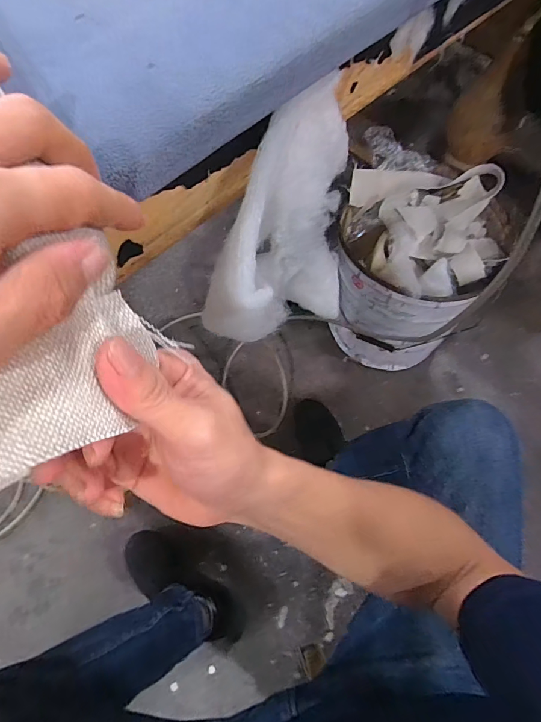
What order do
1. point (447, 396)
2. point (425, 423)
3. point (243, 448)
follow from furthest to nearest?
point (447, 396) > point (425, 423) > point (243, 448)

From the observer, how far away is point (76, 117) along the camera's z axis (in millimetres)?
221

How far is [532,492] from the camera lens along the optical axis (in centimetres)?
79.3

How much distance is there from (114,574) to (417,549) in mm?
726

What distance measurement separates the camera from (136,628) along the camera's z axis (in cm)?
60.2

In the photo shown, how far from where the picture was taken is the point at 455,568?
12.64 inches

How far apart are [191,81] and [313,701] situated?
0.571 meters

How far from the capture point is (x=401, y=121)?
129.1 cm

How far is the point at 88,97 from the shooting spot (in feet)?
0.741

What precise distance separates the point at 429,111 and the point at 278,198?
1.169 metres

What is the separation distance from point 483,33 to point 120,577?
1.791m

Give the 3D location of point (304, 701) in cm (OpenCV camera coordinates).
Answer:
(3.5, 35.8, 45.4)

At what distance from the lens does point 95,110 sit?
0.729 ft

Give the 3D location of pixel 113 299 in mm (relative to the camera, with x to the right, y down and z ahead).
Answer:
(-70, -28, 179)

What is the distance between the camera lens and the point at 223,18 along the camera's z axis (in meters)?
0.255

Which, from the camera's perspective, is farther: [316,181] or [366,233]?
[366,233]

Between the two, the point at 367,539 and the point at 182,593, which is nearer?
the point at 367,539

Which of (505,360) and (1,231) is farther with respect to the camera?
(505,360)

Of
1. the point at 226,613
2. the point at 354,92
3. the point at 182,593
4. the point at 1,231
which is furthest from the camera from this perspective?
the point at 226,613

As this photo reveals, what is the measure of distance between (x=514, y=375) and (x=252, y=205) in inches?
33.38

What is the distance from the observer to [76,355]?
161 mm

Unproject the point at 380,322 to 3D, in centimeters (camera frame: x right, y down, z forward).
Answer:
(20.4, -7.4, 76.6)

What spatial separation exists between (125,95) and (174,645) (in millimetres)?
702
